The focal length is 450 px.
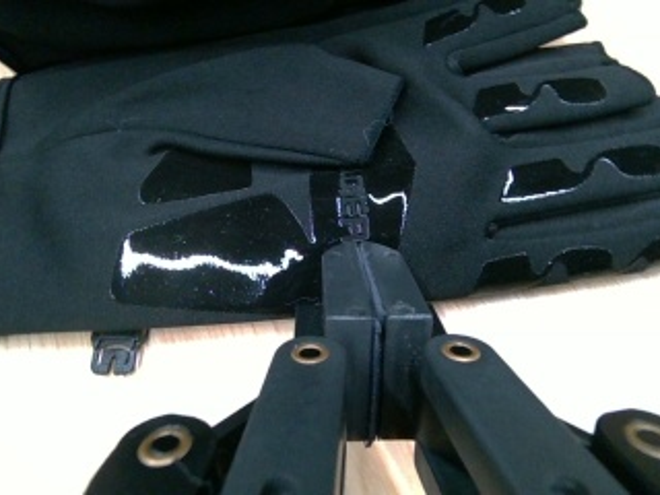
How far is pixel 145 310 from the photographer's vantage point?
11.6 cm

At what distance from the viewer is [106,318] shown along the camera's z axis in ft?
0.381

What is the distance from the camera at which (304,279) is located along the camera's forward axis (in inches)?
4.54

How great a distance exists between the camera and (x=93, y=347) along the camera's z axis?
11.8cm
